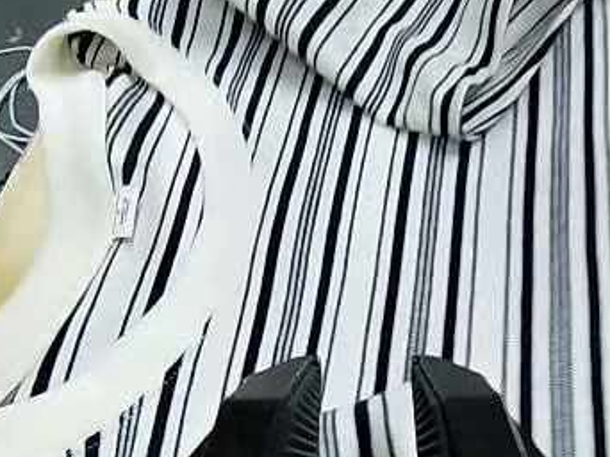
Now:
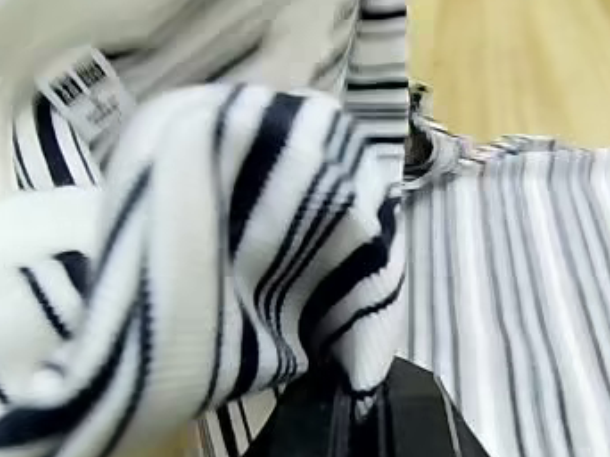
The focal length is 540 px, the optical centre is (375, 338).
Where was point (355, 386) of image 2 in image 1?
moved
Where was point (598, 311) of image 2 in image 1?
out of view
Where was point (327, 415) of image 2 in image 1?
on the gripper
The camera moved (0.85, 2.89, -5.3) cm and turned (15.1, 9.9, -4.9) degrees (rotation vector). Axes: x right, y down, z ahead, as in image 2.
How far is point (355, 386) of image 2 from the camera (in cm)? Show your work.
In image 1: it moved, so can't triangulate
Estimated depth ≈ 7.8 cm
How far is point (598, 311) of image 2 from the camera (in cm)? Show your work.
In image 1: out of view, so can't triangulate
Estimated depth ≈ 22.0 cm
